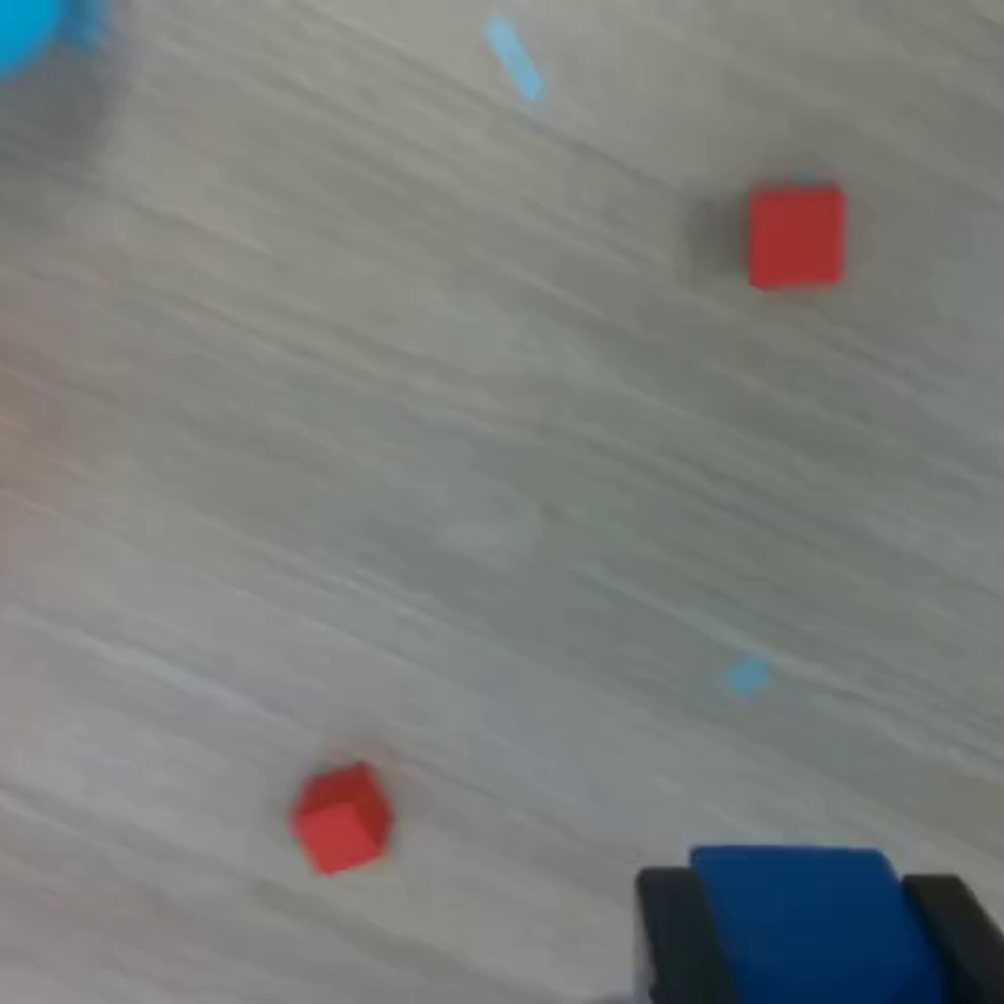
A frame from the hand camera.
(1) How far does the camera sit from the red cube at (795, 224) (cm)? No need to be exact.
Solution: approx. 35 centimetres
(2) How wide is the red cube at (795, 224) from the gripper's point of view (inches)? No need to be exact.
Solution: approx. 1 inch
